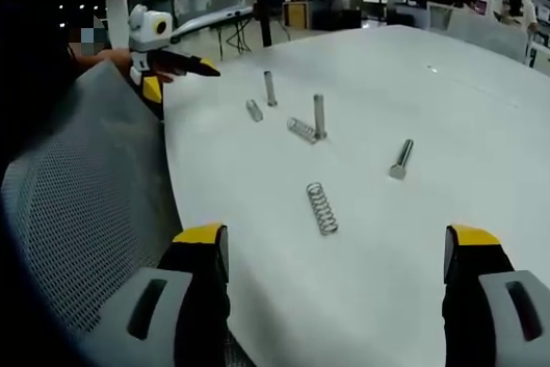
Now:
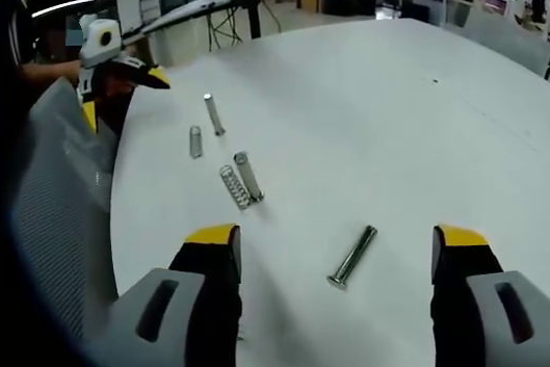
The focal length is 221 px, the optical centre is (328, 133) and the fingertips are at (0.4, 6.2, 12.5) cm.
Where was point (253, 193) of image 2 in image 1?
[319, 131]
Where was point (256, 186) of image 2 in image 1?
[322, 124]
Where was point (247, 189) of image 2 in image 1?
[316, 127]
